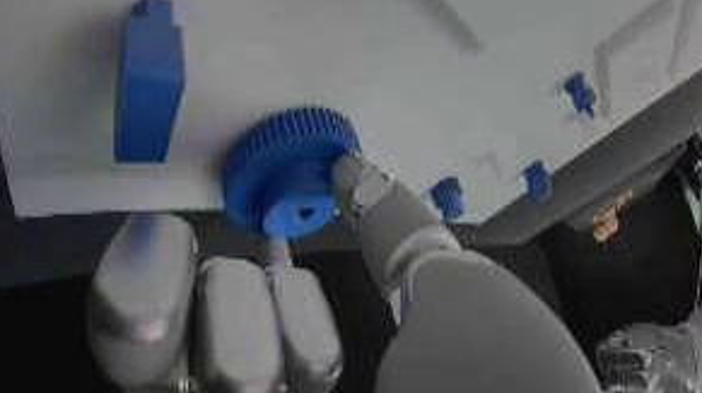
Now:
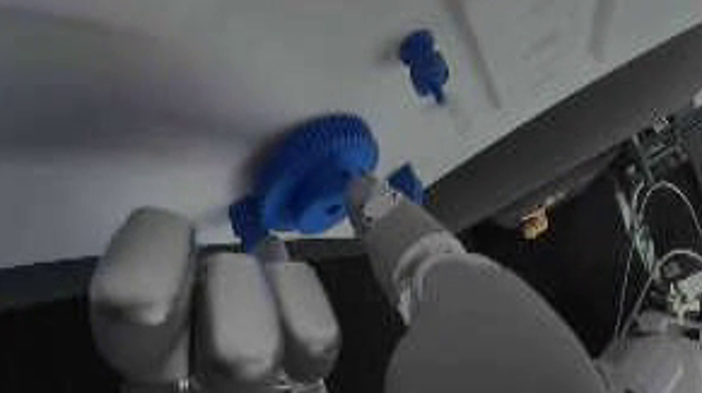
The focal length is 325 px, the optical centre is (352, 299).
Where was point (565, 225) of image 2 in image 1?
[636, 225]
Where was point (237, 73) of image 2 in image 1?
[493, 94]
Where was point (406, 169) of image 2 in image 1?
[539, 166]
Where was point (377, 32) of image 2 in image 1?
[560, 76]
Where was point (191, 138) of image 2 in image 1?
[449, 131]
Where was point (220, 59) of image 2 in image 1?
[492, 85]
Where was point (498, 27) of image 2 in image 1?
[620, 71]
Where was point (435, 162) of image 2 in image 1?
[555, 161]
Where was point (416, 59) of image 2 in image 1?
[578, 92]
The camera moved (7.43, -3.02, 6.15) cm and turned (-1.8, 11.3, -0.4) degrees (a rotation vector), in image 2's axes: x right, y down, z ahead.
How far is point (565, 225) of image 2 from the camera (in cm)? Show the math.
Match in image 1: (636, 225)
Lens distortion: too large to triangulate
Estimated depth ≈ 226.0 cm
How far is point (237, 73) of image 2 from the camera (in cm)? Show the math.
Match in image 1: (493, 94)
Lens distortion: too large to triangulate
Estimated depth ≈ 8.3 cm
